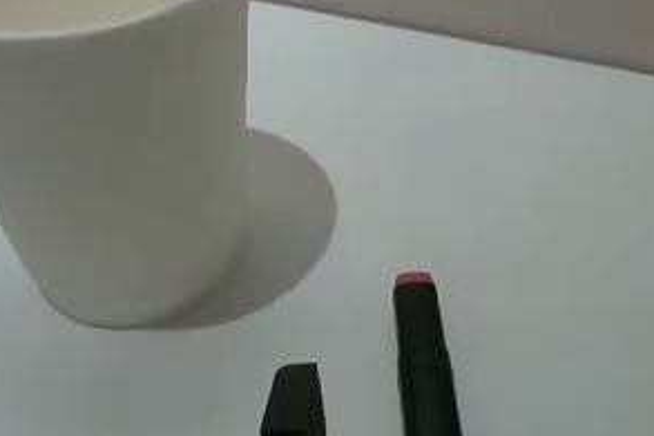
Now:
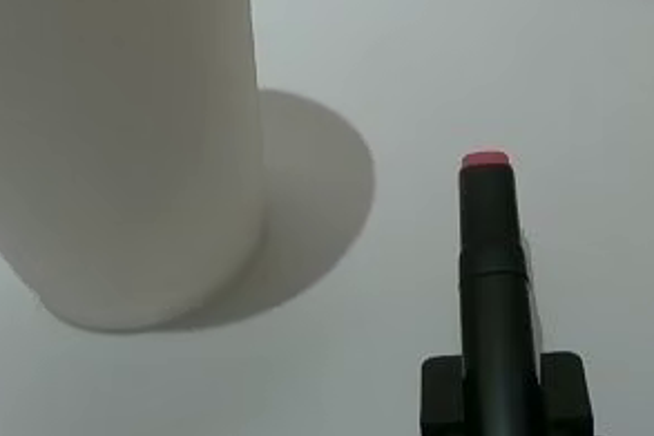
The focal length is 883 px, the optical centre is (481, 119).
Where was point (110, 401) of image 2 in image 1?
[99, 385]
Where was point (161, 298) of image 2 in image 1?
[150, 302]
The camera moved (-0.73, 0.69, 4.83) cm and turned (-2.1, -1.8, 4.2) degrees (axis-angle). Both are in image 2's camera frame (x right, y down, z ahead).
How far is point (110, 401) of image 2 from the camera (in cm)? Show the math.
Same point in image 1: (99, 385)
Lens distortion: small
Corrected for the turn = (99, 385) rotated by (2.1, 1.8, -4.2) degrees = (154, 373)
Shift in x = 154 - 110 = 44 px
Pixels from centre = 154 - 481 = -327 px
Depth = (focal length * move right - pixels from centre * move ahead) / shift = (883 * (-0.73) - (-327) * 4.83) / 44 = (-644.59 - (-1579.41)) / 44 = 934.82 / 44 = 21.2 cm
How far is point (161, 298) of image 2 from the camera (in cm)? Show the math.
Same point in image 1: (150, 302)
Lens distortion: small
Corrected for the turn = (150, 302) rotated by (2.1, 1.8, -4.2) degrees = (196, 289)
Shift in x = 196 - 161 = 35 px
Pixels from centre = 196 - 481 = -285 px
Depth = (focal length * move right - pixels from centre * move ahead) / shift = (883 * (-0.73) - (-285) * 4.83) / 35 = (-644.59 - (-1376.55)) / 35 = 731.96 / 35 = 20.9 cm
